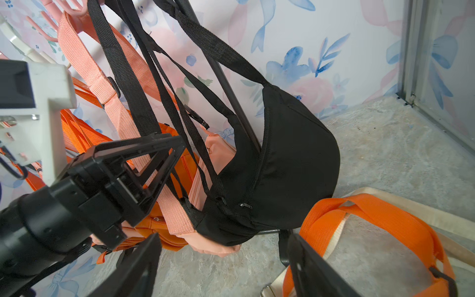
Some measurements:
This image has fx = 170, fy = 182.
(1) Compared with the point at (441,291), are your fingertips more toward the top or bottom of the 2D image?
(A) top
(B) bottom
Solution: A
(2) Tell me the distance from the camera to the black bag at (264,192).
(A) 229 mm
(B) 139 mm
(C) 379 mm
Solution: C
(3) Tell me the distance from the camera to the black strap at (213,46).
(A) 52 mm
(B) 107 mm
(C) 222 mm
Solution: C
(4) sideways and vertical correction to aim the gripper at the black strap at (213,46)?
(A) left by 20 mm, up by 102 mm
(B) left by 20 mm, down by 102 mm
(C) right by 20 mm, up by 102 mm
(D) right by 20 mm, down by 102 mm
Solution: A
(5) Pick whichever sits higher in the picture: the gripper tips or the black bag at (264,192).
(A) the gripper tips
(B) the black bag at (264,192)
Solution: B
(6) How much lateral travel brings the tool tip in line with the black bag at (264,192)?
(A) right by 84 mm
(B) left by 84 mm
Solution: A
